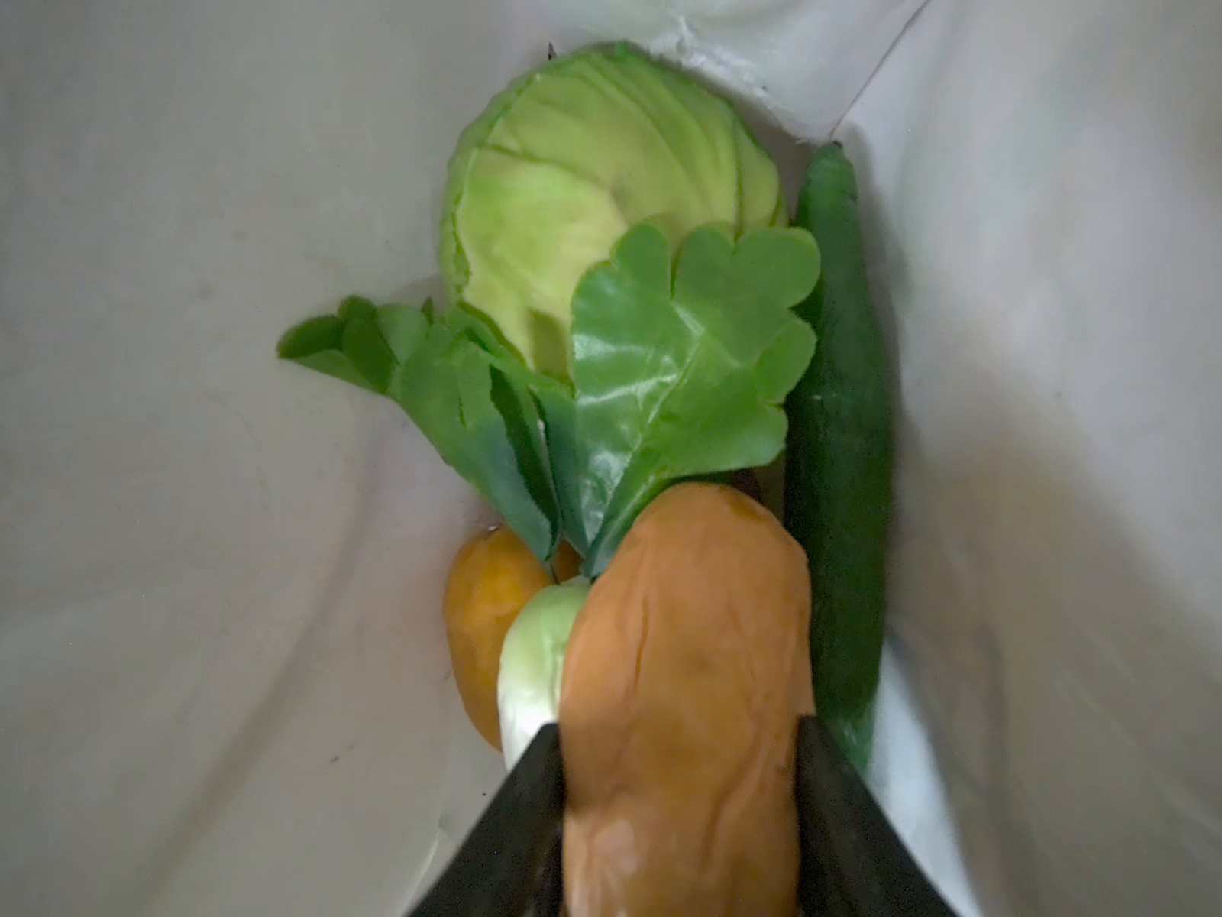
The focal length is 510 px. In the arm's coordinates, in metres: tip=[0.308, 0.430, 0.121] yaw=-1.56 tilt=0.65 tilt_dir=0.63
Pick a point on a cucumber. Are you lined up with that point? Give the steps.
Cucumber: at (836, 476)
Spot straight below the gripper: (677, 747)
Error right in the image ≈ 0.025 m
Error up in the image ≈ 0.047 m
Image right, in the arm's axes = (cos(yaw), sin(yaw)) = (cos(-1.56), sin(-1.56)) = (0.011, -1.000)
Image up, in the arm's axes = (-sin(yaw), cos(yaw)) = (1.000, 0.011)
Move = error right · image right + error up · image up = 0.025 · (0.011, -1.000) + 0.047 · (1.000, 0.011) = (0.047, -0.024) m
New position = tip + move = (0.308, 0.430) + (0.047, -0.024) = (0.355, 0.406) m
Length of the move = √(0.047² + (-0.024)²) = 0.053 m
Lined up (within 0.02 m)? 0.053 ≥ 0.02, so no
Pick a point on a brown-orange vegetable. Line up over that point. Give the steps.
Brown-orange vegetable: at (680, 634)
Spot straight below the gripper: (677, 747)
Error right in the image ≈ 0.007 m
Error up in the image ≈ 0.024 m
Image right, in the arm's axes = (cos(yaw), sin(yaw)) = (cos(-1.56), sin(-1.56)) = (0.011, -1.000)
Image up, in the arm's axes = (-sin(yaw), cos(yaw)) = (1.000, 0.011)
Move = error right · image right + error up · image up = 0.007 · (0.011, -1.000) + 0.024 · (1.000, 0.011) = (0.024, -0.007) m
New position = tip + move = (0.308, 0.430) + (0.024, -0.007) = (0.332, 0.423) m
Length of the move = √(0.024² + (-0.007)²) = 0.025 m
Already lined up (within 0.02 m)? 0.025 ≥ 0.02, so no
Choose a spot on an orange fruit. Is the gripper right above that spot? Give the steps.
Orange fruit: at (481, 626)
Spot straight below the gripper: (677, 747)
Error right in the image ≈ -0.073 m
Error up in the image ≈ 0.007 m
Image right, in the arm's axes = (cos(yaw), sin(yaw)) = (cos(-1.56), sin(-1.56)) = (0.011, -1.000)
Image up, in the arm's axes = (-sin(yaw), cos(yaw)) = (1.000, 0.011)
Move = error right · image right + error up · image up = -0.073 · (0.011, -1.000) + 0.007 · (1.000, 0.011) = (0.006, 0.073) m
New position = tip + move = (0.308, 0.430) + (0.006, 0.073) = (0.314, 0.503) m
Length of the move = √(0.006² + 0.073²) = 0.073 m
Lined up (within 0.02 m)? 0.073 ≥ 0.02, so no
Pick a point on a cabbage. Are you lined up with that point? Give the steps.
Cabbage: at (600, 190)
Spot straight below the gripper: (677, 747)
Error right in the image ≈ -0.016 m
Error up in the image ≈ 0.101 m
Image right, in the arm's axes = (cos(yaw), sin(yaw)) = (cos(-1.56), sin(-1.56)) = (0.011, -1.000)
Image up, in the arm's axes = (-sin(yaw), cos(yaw)) = (1.000, 0.011)
Move = error right · image right + error up · image up = -0.016 · (0.011, -1.000) + 0.101 · (1.000, 0.011) = (0.101, 0.017) m
New position = tip + move = (0.308, 0.430) + (0.101, 0.017) = (0.409, 0.447) m
Length of the move = √(0.101² + 0.017²) = 0.102 m
Lined up (within 0.02 m)? 0.102 ≥ 0.02, so no
